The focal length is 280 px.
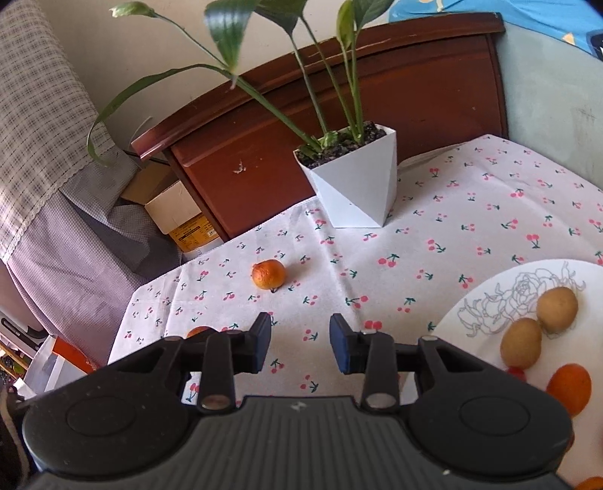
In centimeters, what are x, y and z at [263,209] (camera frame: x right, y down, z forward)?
(-4.3, -5.6, 34.8)

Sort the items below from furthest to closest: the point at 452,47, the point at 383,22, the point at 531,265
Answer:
the point at 383,22 → the point at 452,47 → the point at 531,265

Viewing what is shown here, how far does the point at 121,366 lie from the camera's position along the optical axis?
66mm

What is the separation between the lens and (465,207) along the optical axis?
0.763ft

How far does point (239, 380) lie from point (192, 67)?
0.283 meters

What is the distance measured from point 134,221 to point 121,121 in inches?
14.82

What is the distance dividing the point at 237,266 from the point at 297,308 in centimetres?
11.2

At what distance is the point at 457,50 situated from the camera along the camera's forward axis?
23.4 cm

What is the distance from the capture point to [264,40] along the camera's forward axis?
522 millimetres

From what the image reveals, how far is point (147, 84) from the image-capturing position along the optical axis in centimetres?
19.4

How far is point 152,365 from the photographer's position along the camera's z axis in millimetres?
75

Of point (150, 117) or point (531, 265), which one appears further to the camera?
point (150, 117)

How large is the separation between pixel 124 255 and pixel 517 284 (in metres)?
0.550

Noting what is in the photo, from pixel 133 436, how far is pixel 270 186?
0.314m

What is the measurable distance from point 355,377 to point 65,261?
1.666 ft

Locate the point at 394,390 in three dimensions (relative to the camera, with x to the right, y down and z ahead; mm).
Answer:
(24, 34, 60)

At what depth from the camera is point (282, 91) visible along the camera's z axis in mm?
256

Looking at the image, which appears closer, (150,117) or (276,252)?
(276,252)

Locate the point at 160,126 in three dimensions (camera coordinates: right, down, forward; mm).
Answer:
(-147, -137, 253)

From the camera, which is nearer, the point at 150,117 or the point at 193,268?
the point at 193,268

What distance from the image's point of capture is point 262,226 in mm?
352

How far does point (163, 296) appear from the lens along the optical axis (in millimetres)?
328

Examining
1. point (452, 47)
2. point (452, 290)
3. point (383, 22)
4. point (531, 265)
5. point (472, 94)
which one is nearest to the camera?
point (531, 265)
